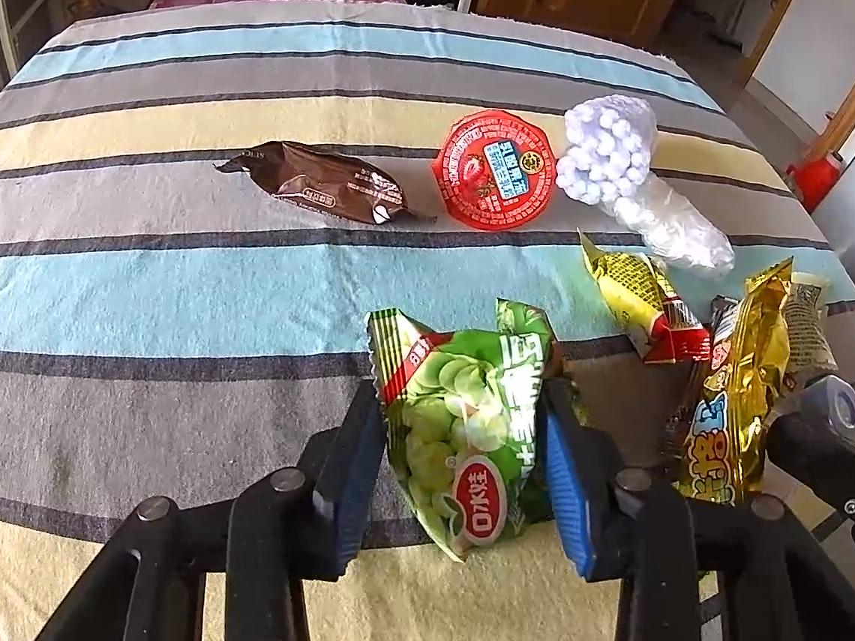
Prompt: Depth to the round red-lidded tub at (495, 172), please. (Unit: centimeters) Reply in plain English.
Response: The depth of the round red-lidded tub at (495, 172) is 17.0 centimeters.

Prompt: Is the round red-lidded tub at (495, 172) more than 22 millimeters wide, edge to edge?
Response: yes

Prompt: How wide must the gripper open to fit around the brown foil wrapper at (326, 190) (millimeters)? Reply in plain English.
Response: The span of the brown foil wrapper at (326, 190) from edge to edge is 23 millimeters.

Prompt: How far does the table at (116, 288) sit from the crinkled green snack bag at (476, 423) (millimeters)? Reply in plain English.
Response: In the real scene, the crinkled green snack bag at (476, 423) and the table at (116, 288) are separated by 128 millimeters, point to point.

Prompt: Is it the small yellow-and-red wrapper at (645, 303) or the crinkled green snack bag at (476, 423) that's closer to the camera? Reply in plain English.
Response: Depth-wise, of the small yellow-and-red wrapper at (645, 303) and the crinkled green snack bag at (476, 423), the nearer is the crinkled green snack bag.

